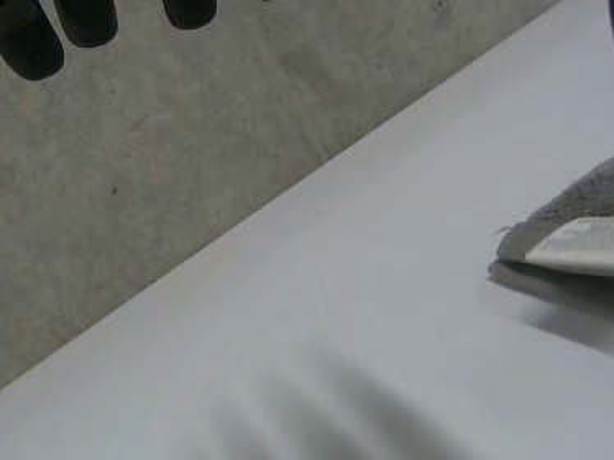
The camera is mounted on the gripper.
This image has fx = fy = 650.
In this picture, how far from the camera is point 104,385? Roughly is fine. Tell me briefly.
49cm or so.
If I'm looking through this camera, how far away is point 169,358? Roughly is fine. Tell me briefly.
Approximately 48cm.
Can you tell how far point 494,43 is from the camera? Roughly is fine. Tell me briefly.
Point 494,43 sits about 76cm away.
